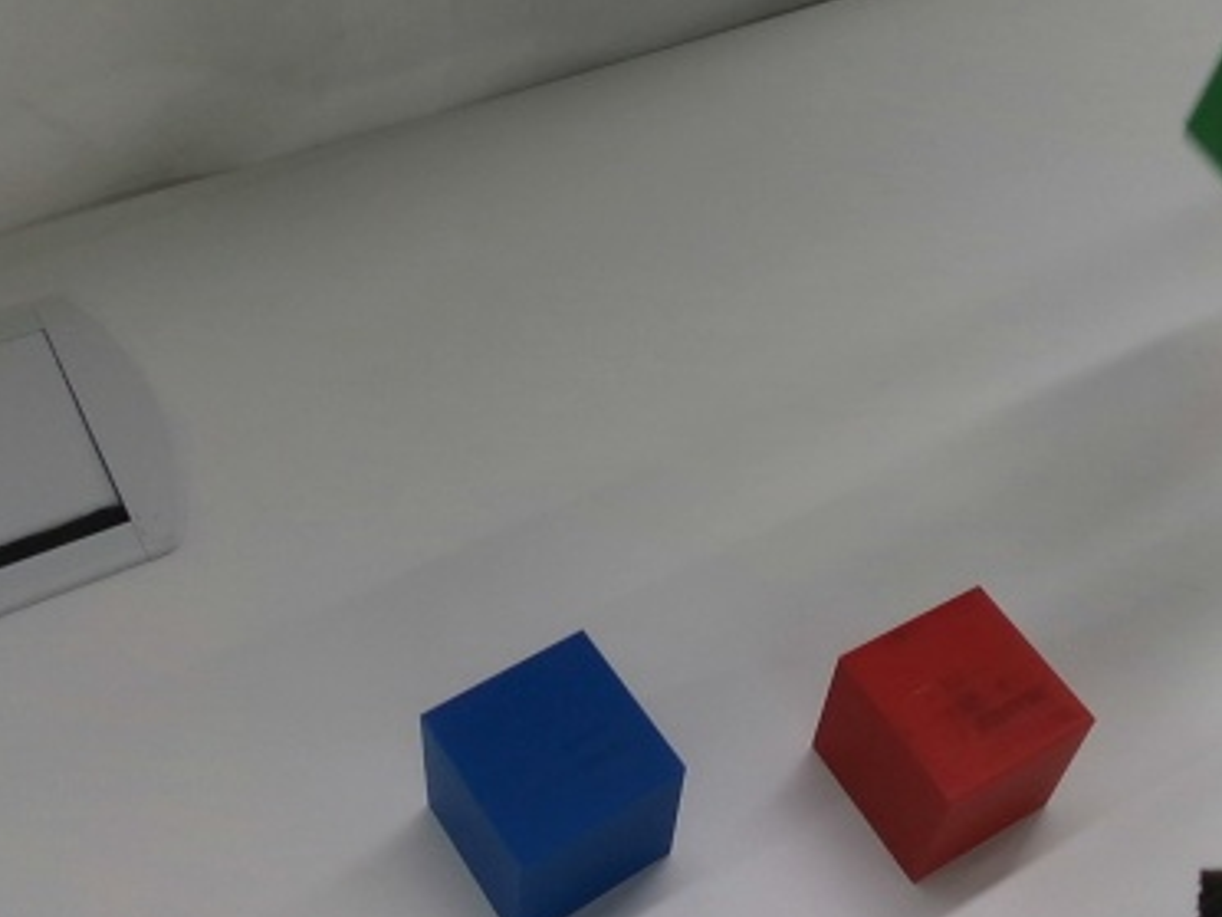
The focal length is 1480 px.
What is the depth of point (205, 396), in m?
0.50
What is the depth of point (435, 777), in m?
0.39
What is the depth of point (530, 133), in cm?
58.3
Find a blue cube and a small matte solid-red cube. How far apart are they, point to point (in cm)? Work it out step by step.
Blue cube: at (550, 760), depth ≈ 36.3 cm
Small matte solid-red cube: at (954, 728), depth ≈ 37.1 cm
Offset across the image ≈ 10.0 cm
Depth offset = 37.1 − 36.3 = 0.8 cm
Straight-line distance = √(offset across the image² + depth offset²) = √(10.0² + 0.8²) = 10.0 cm
